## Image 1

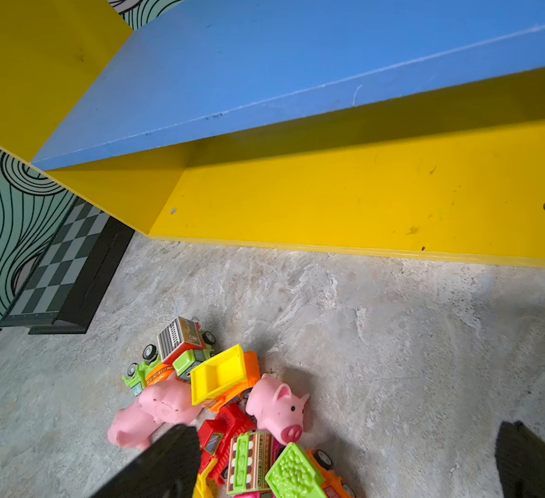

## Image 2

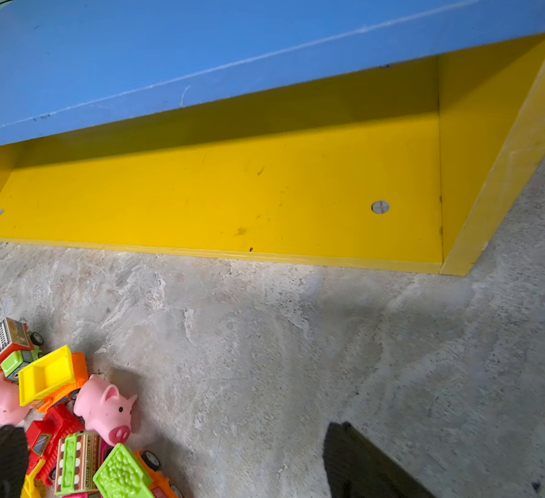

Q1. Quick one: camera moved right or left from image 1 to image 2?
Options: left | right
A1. right

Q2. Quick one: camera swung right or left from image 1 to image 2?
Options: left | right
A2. right

